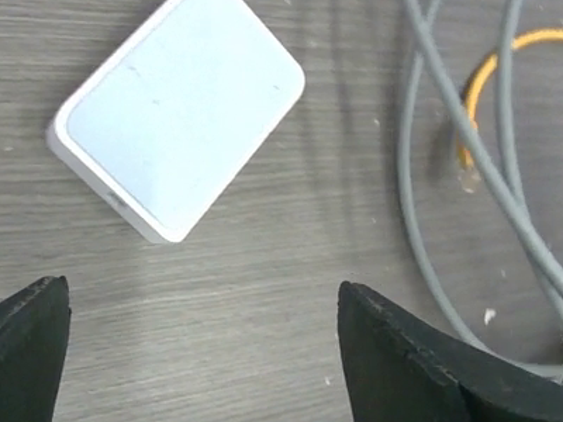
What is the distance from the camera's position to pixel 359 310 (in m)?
0.122

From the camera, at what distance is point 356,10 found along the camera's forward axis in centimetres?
33.2

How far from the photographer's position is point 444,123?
35.8 centimetres

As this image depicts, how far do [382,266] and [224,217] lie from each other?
94 mm

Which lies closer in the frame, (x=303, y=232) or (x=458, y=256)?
(x=303, y=232)

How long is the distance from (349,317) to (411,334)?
0.088ft

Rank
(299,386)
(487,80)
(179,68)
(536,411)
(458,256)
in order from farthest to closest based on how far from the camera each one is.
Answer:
1. (487,80)
2. (458,256)
3. (299,386)
4. (179,68)
5. (536,411)

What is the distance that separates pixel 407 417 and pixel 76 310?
0.179 m

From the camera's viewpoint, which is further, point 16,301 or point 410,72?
point 410,72

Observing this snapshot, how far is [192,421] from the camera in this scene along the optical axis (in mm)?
262

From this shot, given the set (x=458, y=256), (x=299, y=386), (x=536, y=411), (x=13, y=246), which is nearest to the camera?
(x=536, y=411)

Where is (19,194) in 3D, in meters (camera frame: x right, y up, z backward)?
(-0.105, 0.007, -0.232)

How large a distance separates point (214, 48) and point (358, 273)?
13.5cm

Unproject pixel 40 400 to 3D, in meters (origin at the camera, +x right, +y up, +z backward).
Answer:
(-0.048, -0.037, -0.114)

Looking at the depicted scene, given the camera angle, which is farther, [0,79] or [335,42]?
[335,42]

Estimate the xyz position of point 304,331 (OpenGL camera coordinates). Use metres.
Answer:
(0.010, -0.058, -0.297)

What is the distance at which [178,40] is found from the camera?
0.250 m

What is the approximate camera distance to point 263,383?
0.283m

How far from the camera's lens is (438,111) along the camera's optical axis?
35.7cm

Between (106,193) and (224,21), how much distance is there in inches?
3.57

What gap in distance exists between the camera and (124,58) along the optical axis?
0.237 metres

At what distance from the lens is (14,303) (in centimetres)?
11.6

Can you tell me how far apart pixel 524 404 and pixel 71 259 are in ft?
0.666
